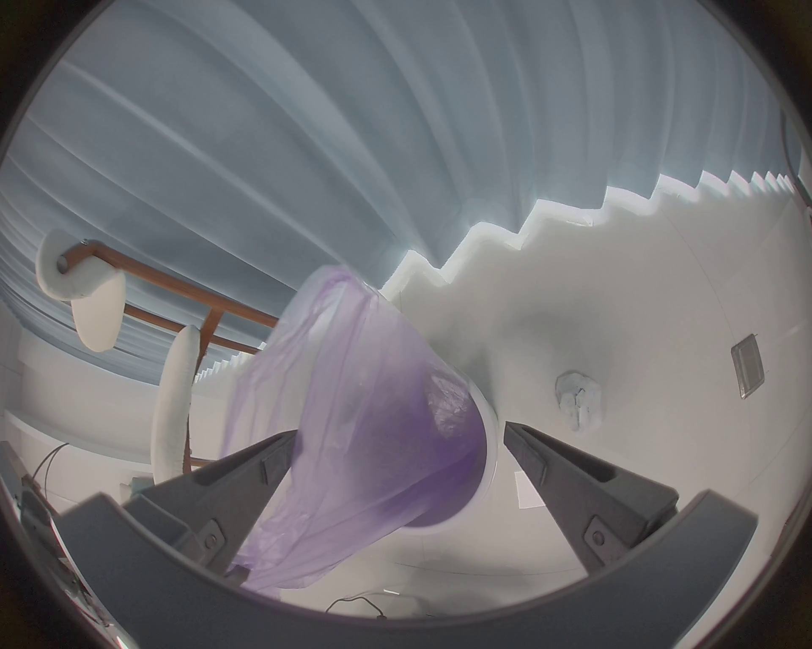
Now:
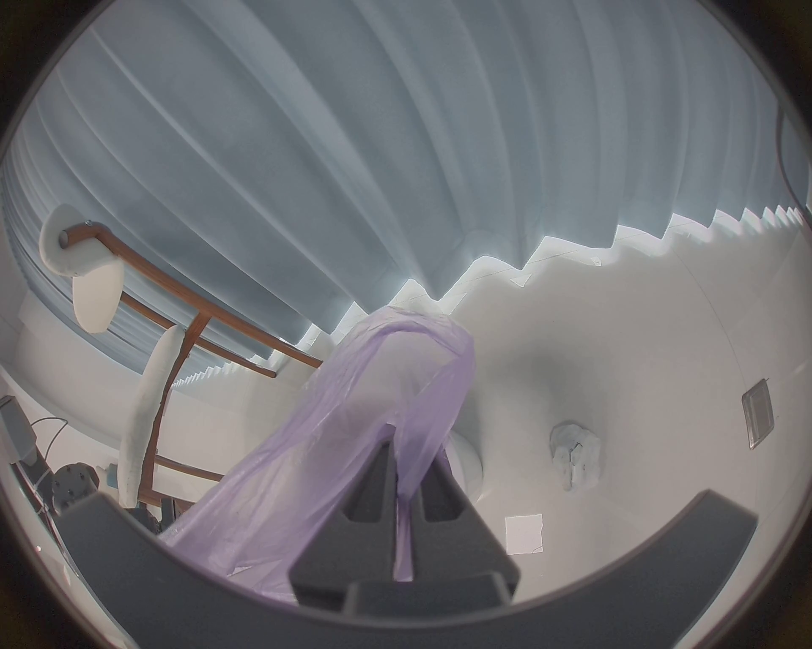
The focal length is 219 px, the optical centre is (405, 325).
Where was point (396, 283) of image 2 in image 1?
[397, 255]
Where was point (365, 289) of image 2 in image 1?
[369, 264]
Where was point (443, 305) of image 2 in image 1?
[444, 273]
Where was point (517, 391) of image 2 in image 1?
[522, 346]
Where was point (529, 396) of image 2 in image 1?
[534, 350]
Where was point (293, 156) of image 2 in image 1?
[287, 141]
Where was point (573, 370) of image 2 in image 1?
[572, 324]
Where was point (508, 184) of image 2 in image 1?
[502, 153]
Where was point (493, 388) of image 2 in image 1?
[500, 346]
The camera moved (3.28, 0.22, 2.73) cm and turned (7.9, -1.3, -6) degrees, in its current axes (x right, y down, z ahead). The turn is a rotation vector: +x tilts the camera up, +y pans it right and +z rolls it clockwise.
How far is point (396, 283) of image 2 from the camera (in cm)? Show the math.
Match in image 1: (397, 255)
Lens distortion: small
Without the rotation = (397, 255) rotated by (-7.9, 1.3, 6) degrees = (408, 287)
Shift in x = 408 − 396 = 12 px
Pixels from centre = 408 − 405 = 3 px
Depth = (focal length × move right − pixels from centre × move ahead) ÷ shift = (219 × 3.28 − 3 × 2.73) ÷ 12 = (718.32 − 8.19) ÷ 12 = 710.13 ÷ 12 = 59.2 cm
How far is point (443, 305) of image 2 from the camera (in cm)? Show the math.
Match in image 1: (444, 273)
Lens distortion: small
Without the rotation = (444, 273) rotated by (-7.9, 1.3, 6) degrees = (452, 308)
Shift in x = 452 − 443 = 9 px, too small to triangulate
Estimated depth ≈ 54.8 cm
